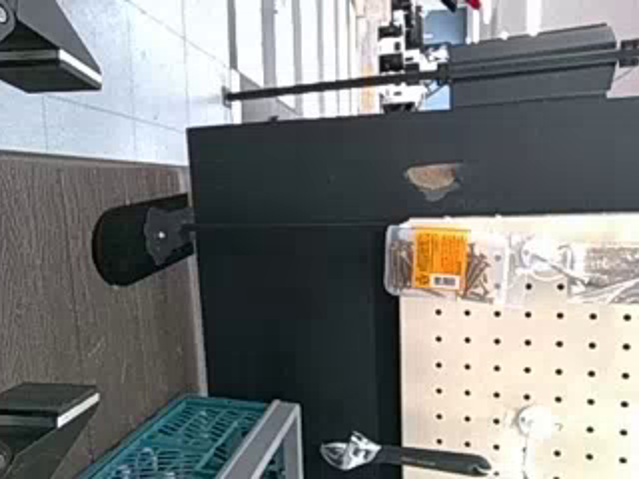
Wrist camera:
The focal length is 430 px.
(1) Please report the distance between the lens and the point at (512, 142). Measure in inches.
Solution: The distance from the camera to the point at (512, 142) is 18.6 inches.
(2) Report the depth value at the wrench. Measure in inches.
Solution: Along the camera's viewing axis, the wrench is 15.4 inches out.
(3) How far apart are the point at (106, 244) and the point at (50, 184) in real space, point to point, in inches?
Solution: The 3D distance between the point at (106, 244) and the point at (50, 184) comes to 3.2 inches.
